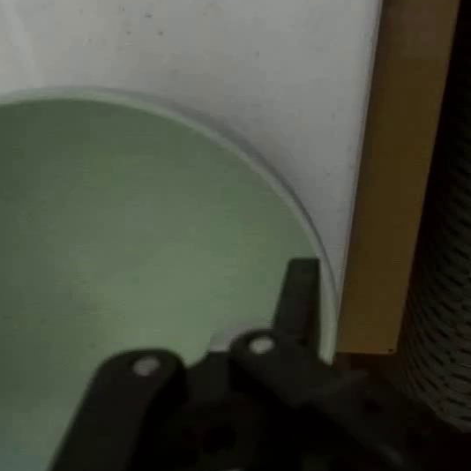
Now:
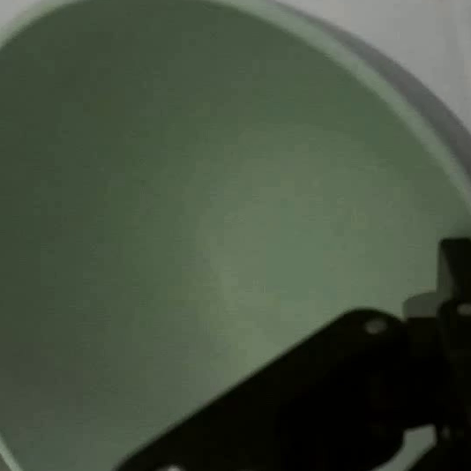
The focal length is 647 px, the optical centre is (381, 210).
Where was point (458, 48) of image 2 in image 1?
out of view
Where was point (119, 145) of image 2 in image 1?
out of view
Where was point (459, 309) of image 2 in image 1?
on the gripper
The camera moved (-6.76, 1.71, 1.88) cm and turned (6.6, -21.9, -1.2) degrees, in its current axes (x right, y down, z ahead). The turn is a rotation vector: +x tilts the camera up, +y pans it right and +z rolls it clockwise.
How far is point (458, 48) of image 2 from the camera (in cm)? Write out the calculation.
Same point in image 1: out of view, so can't triangulate
Depth by eye ≈ 25.3 cm
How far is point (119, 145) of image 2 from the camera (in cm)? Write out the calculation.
Same point in image 1: out of view, so can't triangulate
Depth by eye ≈ 19.3 cm
